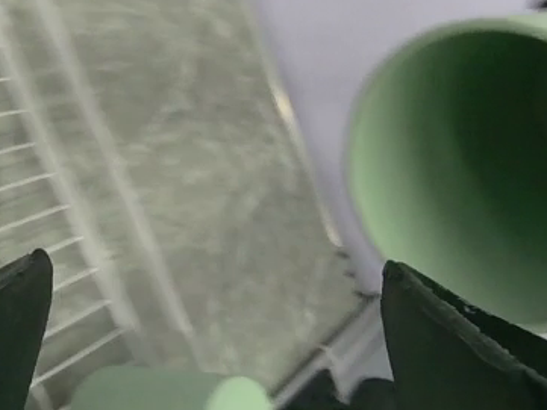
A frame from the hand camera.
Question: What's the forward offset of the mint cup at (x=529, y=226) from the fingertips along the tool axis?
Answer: 3cm

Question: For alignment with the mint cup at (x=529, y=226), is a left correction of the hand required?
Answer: no

